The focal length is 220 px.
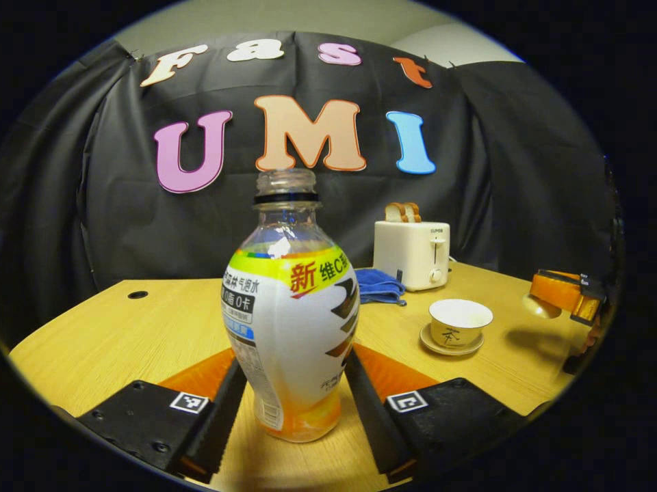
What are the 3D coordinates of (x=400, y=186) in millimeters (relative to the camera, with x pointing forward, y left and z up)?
(760, -273, 251)

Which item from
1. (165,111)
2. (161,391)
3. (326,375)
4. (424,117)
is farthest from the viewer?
(424,117)

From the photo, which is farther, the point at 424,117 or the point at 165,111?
the point at 424,117

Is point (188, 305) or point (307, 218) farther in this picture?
point (188, 305)

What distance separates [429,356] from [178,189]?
79.5cm

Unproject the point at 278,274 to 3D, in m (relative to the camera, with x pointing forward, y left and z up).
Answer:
(0.083, 0.019, -0.013)

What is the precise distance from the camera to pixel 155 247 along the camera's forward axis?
57.3 centimetres

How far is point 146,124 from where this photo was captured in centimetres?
49.1

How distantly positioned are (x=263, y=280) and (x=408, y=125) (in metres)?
0.94

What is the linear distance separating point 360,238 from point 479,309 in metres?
0.52

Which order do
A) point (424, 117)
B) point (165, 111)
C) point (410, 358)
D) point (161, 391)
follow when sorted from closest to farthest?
point (161, 391), point (410, 358), point (165, 111), point (424, 117)

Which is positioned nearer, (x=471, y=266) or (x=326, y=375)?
(x=326, y=375)

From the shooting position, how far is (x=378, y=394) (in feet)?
0.26

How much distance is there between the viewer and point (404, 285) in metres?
0.48

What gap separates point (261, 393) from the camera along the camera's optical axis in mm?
97

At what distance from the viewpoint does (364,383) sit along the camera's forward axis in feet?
0.29

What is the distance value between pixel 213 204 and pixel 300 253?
2.090ft

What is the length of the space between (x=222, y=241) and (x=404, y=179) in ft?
2.26

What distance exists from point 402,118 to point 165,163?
92.3 cm

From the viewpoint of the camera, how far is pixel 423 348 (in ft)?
0.79

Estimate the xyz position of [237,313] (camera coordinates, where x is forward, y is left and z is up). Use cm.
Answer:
(8.2, 3.8, -3.2)

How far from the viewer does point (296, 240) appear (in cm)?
9.3

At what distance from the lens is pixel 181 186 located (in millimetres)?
572
